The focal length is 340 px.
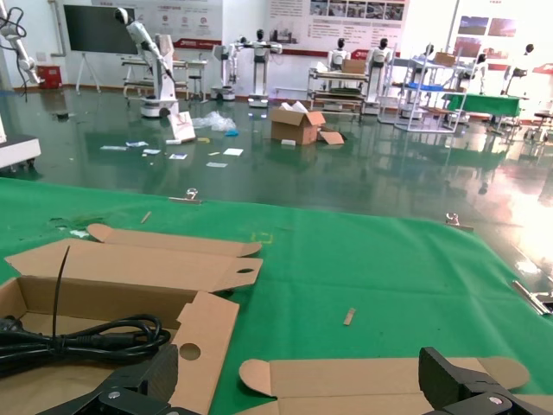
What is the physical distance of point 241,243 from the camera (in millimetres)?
604

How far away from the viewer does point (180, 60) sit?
537.5 centimetres

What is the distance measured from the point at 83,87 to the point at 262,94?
3147 millimetres

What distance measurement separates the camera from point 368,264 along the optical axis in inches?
22.34

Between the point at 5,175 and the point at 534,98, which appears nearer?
the point at 5,175

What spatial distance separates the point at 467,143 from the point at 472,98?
2.440 ft

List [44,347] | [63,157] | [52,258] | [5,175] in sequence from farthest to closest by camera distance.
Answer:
[63,157], [5,175], [52,258], [44,347]

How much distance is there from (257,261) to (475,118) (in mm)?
6427

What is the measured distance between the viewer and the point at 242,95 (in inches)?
231.24

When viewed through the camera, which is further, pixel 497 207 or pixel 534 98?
pixel 534 98

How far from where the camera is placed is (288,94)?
227.59 inches

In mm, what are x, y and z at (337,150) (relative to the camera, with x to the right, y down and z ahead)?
(687, -685, 3947)

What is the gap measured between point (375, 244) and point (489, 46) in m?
5.772

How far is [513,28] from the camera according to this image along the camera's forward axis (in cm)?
483.0

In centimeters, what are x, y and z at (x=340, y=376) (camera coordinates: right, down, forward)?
(6.6, 17.7, 35.8)

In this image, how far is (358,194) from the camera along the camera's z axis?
288.7cm

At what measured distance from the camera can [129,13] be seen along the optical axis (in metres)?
4.071

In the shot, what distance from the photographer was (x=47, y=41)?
533.9 centimetres

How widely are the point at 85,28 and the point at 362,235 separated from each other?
640.3cm

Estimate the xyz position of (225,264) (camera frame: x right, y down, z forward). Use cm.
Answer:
(-8.1, 8.2, 51.4)

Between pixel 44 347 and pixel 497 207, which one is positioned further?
pixel 497 207

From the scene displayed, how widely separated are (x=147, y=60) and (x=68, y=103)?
5.306ft

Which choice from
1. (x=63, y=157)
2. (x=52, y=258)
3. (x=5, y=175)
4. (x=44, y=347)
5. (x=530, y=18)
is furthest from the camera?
(x=530, y=18)
